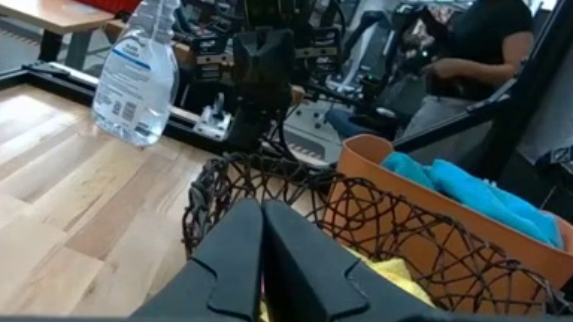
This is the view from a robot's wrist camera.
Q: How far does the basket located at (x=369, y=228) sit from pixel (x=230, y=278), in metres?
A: 0.496 m
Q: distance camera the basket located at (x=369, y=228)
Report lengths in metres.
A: 0.552 m
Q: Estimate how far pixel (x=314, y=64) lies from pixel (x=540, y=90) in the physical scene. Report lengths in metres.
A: 0.371 m
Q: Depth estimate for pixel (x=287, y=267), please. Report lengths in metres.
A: 0.081 m
